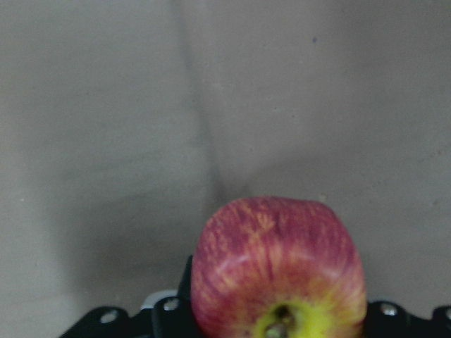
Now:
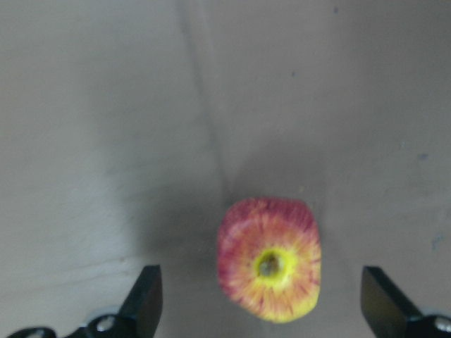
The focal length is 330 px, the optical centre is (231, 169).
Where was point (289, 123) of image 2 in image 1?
[308, 114]
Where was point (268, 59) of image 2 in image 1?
[281, 28]
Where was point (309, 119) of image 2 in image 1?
[334, 108]
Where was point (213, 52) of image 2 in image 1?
[208, 19]
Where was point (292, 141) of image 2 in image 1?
[311, 138]
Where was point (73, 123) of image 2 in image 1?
[26, 114]
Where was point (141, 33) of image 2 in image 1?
out of view
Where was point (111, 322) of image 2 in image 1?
on the gripper
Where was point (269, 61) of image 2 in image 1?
[282, 31]
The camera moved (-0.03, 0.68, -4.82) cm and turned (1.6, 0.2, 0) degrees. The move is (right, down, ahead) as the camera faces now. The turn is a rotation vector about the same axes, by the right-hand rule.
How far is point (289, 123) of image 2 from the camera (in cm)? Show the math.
In image 1: (308, 114)
Lens distortion: small
With the camera's turn undone = (308, 114) rotated by (-1.6, -0.2, 0) degrees = (306, 123)
Parallax in x = 306 − 289 = 17 px
Pixels from centre = 306 − 231 = 75 px
Depth = (focal length × move right − pixels from centre × move ahead) ÷ parallax = (330 × (-0.03) − 75 × (-4.82)) ÷ 17 = (-9.9 − (-361.5)) ÷ 17 = 351.6 ÷ 17 = 20.7 cm
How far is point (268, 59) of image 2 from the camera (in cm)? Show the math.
In image 1: (281, 28)
Lens distortion: small
With the camera's turn undone = (281, 28) rotated by (-1.6, -0.2, 0) degrees = (279, 39)
Parallax in y = 39 − 59 = -20 px
Pixels from centre = 39 − 169 = -130 px
Depth = (focal length × move down − pixels from centre × move ahead) ÷ parallax = (330 × 0.68 − (-130) × (-4.82)) ÷ (-20) = (224.4 − 626.6) ÷ (-20) = -402.2 ÷ (-20) = 20.1 cm
